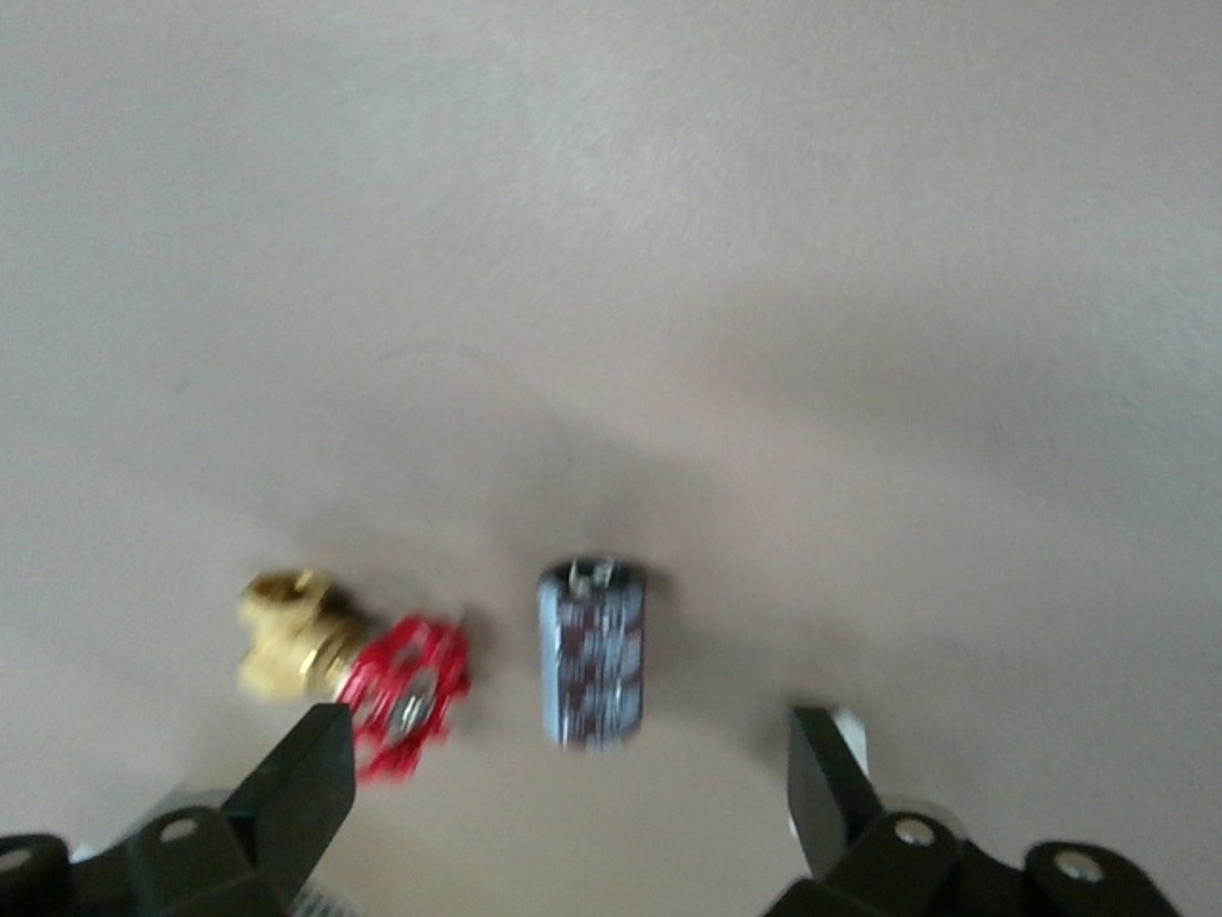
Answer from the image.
What's the real length of the capacitor, longest dimension?
=> 0.053 meters
What would you say the width of the capacitor is?
=> 0.030 meters
Between the capacitor near (x=594, y=652) and the red-handled brass valve near (x=359, y=675), what's the distance?
=> 0.063 meters
Quick one: depth of the capacitor?
=> 0.200 meters
